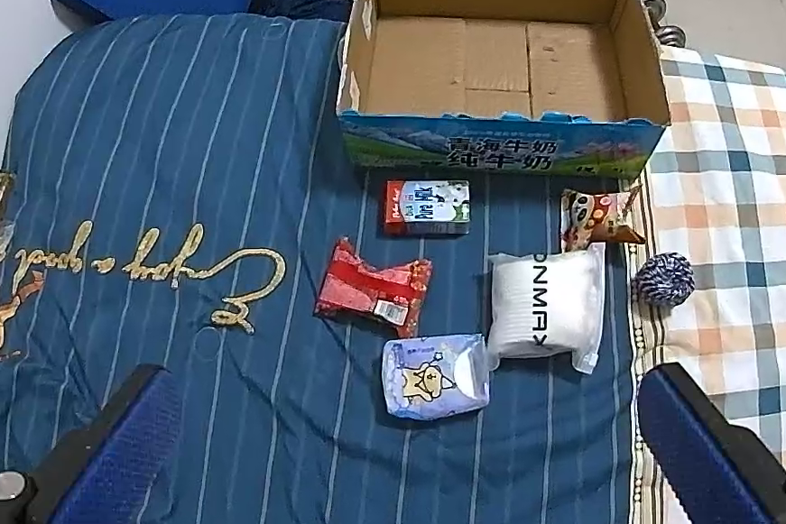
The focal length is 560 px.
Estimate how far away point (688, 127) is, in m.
0.630
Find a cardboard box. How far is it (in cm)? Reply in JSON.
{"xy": [476, 61], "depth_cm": 68.9}
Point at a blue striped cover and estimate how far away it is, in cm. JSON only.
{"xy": [176, 123], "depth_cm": 65.7}
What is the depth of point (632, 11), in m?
0.615
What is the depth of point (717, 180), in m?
0.594
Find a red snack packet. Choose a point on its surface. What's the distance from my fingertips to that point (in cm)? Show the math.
Where the fingertips would meet: pixel (405, 347), depth ≈ 13.1 cm
Red snack packet: pixel (392, 293), depth ≈ 53.3 cm
Ahead = object depth - fingertip depth = 53.3 - 13.1 = 40.2 cm
Right of the fingertips ≈ -1.4 cm
Down from the fingertips ≈ 5.3 cm
Total distance = sqrt(ahead^2 + right^2 + down^2) = sqrt(40.2^2 + (-1.4)^2 + 5.3^2) = 40.6 cm
